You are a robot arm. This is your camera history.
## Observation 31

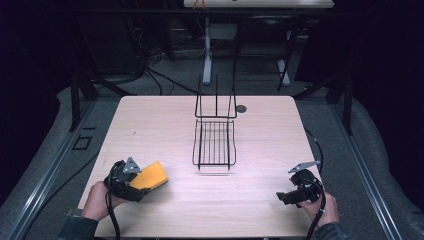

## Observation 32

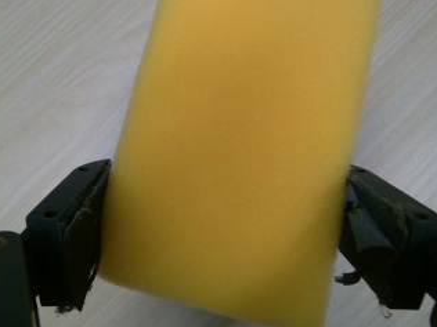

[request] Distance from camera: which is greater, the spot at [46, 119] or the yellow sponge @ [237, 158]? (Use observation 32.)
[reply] The spot at [46, 119].
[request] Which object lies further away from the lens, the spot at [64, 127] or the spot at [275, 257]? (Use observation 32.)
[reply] The spot at [64, 127].
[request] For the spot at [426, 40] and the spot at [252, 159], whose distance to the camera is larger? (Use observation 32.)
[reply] The spot at [426, 40].
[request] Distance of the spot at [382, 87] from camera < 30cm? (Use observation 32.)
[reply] Yep.
